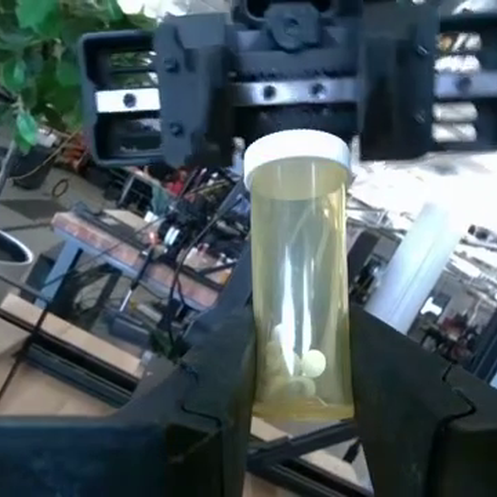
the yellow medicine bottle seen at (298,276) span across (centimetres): 2.1
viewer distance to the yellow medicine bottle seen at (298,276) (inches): 3.8
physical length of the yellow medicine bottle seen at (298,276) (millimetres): 64
